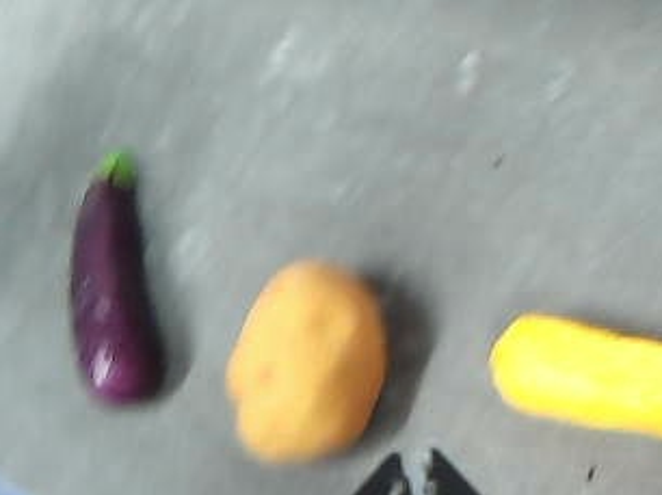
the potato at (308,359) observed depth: 0.40 meters
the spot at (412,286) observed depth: 0.46 meters
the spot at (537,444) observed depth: 0.39 meters
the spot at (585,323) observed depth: 0.41 meters
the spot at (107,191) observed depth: 0.55 meters
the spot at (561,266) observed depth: 0.43 meters
